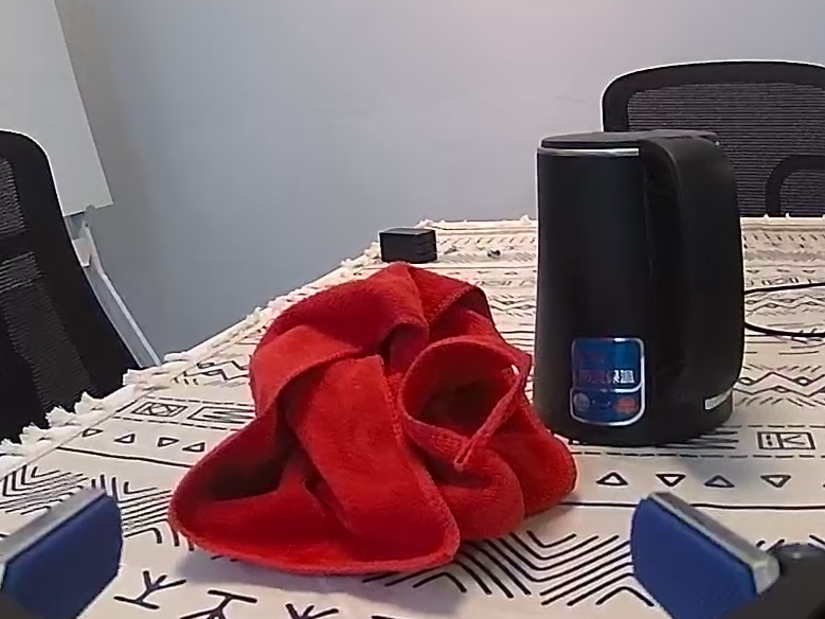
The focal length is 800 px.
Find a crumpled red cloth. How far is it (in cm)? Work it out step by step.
Location: (379, 443)
Endpoints: (176, 529), (527, 356)
Apparent span = sqrt((527 - 176)**2 + (529 - 356)**2) = 391 px
Real span ~ 17.7 cm
Depth = focal length * real span / apparent span = 800 * 17.7 / 391 = 36.2 cm
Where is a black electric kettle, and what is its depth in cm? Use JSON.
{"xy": [639, 287], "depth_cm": 41.8}
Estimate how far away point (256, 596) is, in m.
0.32
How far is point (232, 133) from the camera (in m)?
2.24
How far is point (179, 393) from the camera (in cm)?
57.8
